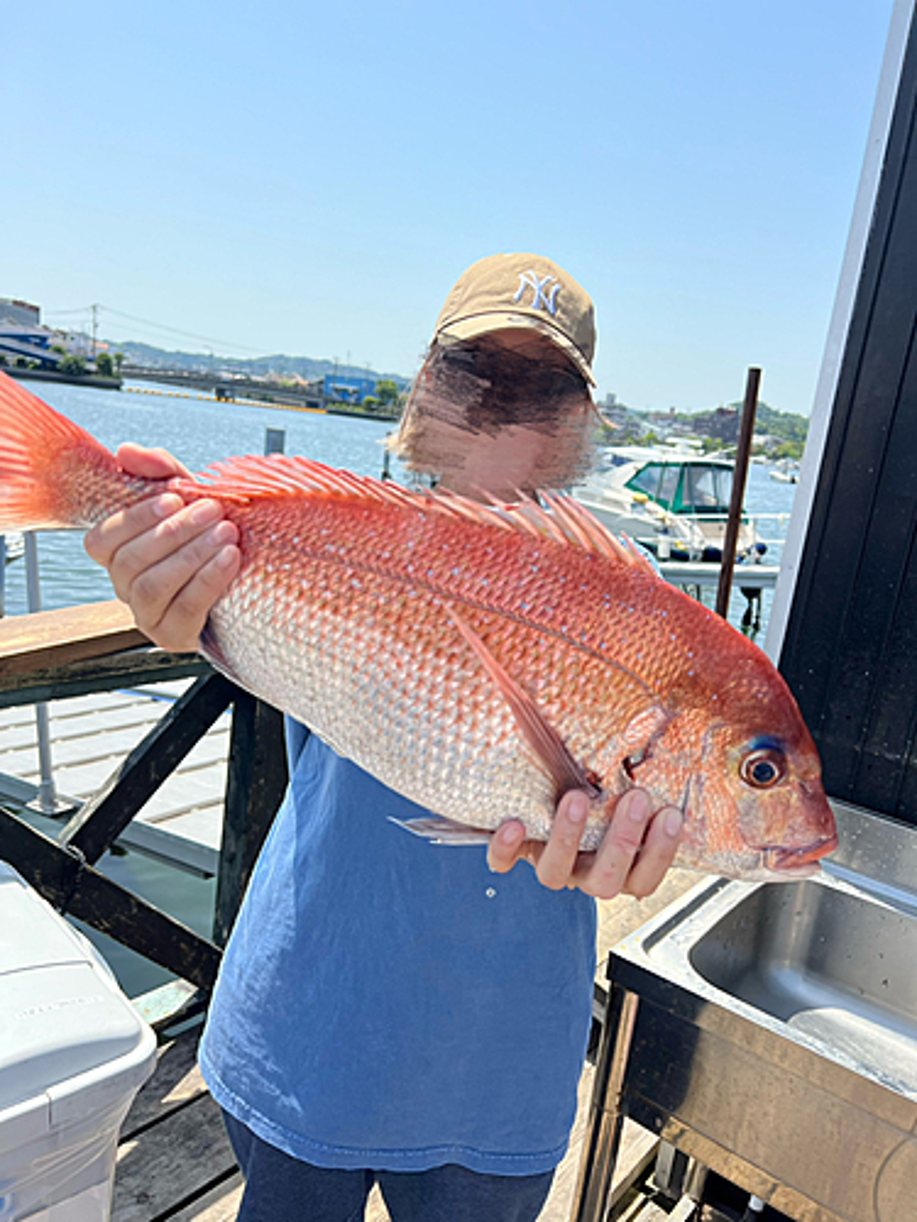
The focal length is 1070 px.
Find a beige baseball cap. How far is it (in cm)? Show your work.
Location: (522, 304)
Endpoints: (451, 292), (592, 321)
Apparent size = sqrt((592 - 451)^2 + (321 - 292)^2) = 144 px
Actual size ≈ 16.5 cm
Depth = focal length * actual size / apparent size = 1070 * 16.5 / 144 = 122.6 cm
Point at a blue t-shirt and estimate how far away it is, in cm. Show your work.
Location: (397, 993)
Endpoints: (275, 822), (544, 1169)
Apparent size = sqrt((544 - 275)^2 + (1169 - 822)^2) = 439 px
Actual size ≈ 48.5 cm
Depth = focal length * actual size / apparent size = 1070 * 48.5 / 439 = 118.2 cm
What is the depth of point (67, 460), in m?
1.096
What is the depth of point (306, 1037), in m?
1.171
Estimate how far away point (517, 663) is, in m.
1.031
